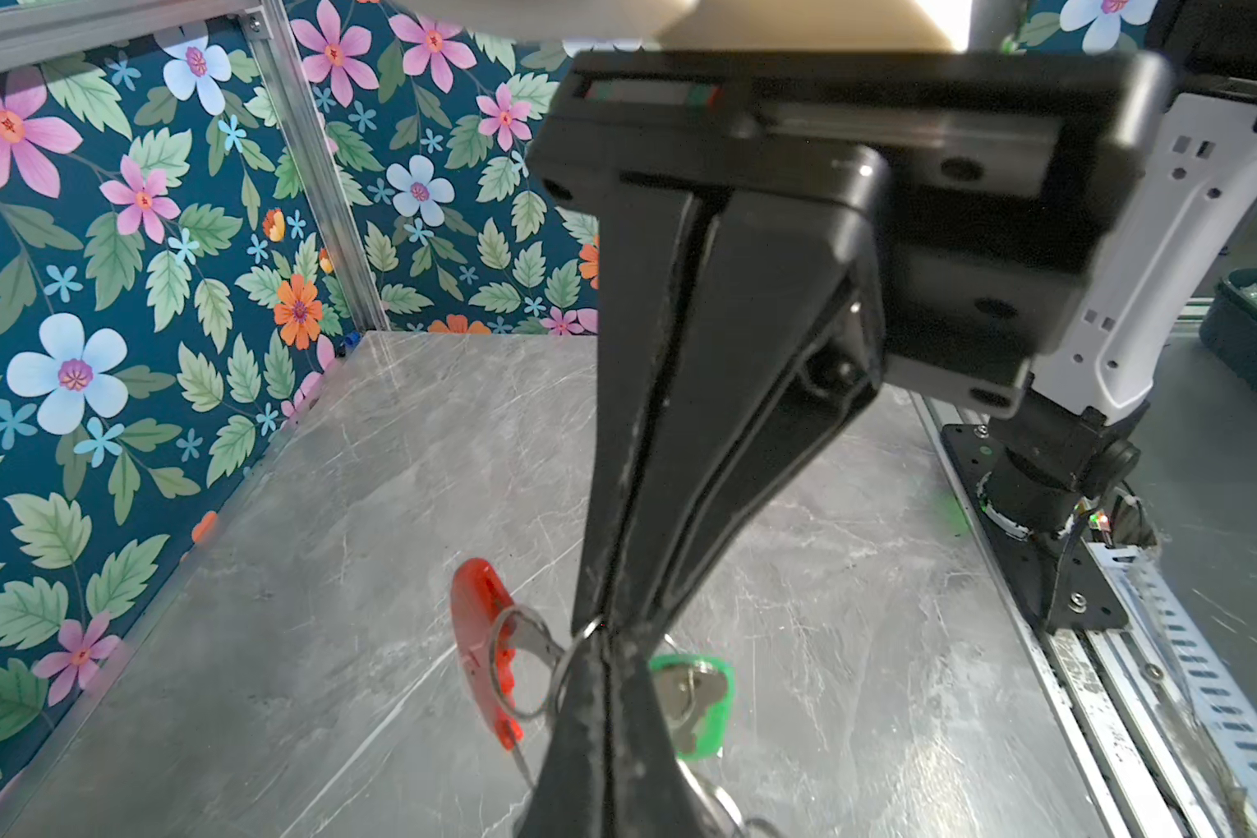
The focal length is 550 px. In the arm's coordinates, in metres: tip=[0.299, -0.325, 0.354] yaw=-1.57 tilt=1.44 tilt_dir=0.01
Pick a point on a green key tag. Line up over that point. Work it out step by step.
Green key tag: at (686, 671)
Going straight down, the gripper lands: below the picture
Gap right in the picture ~ 0.014 m
Gap up in the picture ~ 0.007 m
Picture right, in the arm's axes = (cos(yaw), sin(yaw)) = (cos(-1.57), sin(-1.57)) = (0.001, -1.000)
Picture up, in the arm's axes = (-sin(yaw), cos(yaw)) = (1.000, 0.001)
Move = gap right * picture right + gap up * picture up = 0.014 * (0.001, -1.000) + 0.007 * (1.000, 0.001) = (0.007, -0.014) m
Target = tip + move = (0.299, -0.325) + (0.007, -0.014) = (0.306, -0.339) m
Length of the move = sqrt(0.007**2 + (-0.014)**2) = 0.016 m
Already lined up (within 0.02 m)? 0.016 < 0.02, so yes
